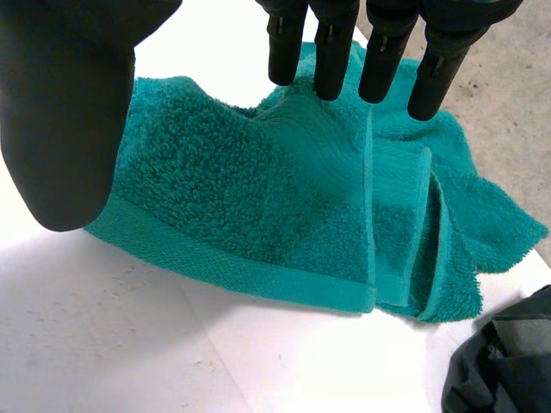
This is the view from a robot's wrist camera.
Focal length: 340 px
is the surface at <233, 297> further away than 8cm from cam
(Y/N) Y.
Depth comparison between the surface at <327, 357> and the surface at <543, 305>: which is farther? surface at <543, 305>
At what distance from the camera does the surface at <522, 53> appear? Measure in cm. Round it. 48
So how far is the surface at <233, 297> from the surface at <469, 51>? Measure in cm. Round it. 55
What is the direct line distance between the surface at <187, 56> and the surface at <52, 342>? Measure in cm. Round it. 22
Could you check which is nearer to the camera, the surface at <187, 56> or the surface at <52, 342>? surface at <52, 342>
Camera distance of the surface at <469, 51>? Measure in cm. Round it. 52
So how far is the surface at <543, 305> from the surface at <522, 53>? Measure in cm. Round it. 37
